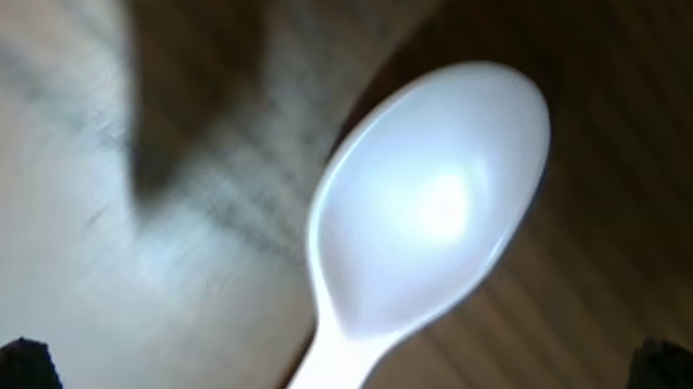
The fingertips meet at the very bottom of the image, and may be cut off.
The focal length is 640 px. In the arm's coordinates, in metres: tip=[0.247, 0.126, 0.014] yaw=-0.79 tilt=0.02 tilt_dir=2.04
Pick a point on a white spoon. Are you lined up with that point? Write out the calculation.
White spoon: at (423, 193)
Going straight down, the gripper lands at: (334, 293)
Gap right in the image ≈ 0.014 m
Gap up in the image ≈ 0.020 m
Image right, in the arm's axes = (cos(yaw), sin(yaw)) = (cos(-0.79), sin(-0.79)) = (0.704, -0.710)
Image up, in the arm's axes = (-sin(yaw), cos(yaw)) = (0.710, 0.704)
Move = gap right × image right + gap up × image up = 0.014 × (0.704, -0.710) + 0.020 × (0.710, 0.704) = (0.024, 0.004) m
Goal = tip + move = (0.247, 0.126) + (0.024, 0.004) = (0.271, 0.130) m
Length of the move = √(0.024² + 0.004²) = 0.024 m
Lined up (within 0.02 m)? 0.024 ≥ 0.02, so no
